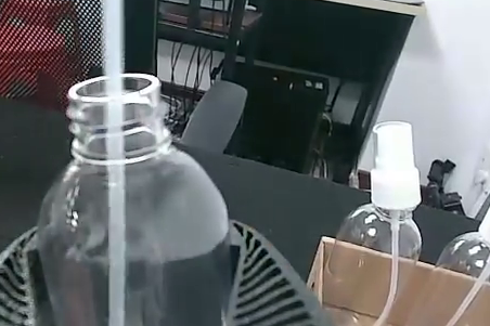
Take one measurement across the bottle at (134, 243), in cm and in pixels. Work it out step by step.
Actual size ~ 4.4 cm
Opposite edges: (38, 245), (230, 242)
Size in the image = sqrt((230 - 38)**2 + (245 - 242)**2) = 192 px
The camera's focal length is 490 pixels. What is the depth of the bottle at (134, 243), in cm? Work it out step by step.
Distance from the camera = focal length * actual size / size in the image = 490 * 4.4 / 192 = 11.2 cm
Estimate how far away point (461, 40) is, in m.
1.43
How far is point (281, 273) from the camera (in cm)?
10.6
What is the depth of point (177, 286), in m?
0.11
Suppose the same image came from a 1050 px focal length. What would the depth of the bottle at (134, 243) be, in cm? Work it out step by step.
Distance from the camera = focal length * actual size / size in the image = 1050 * 4.4 / 192 = 24.1 cm
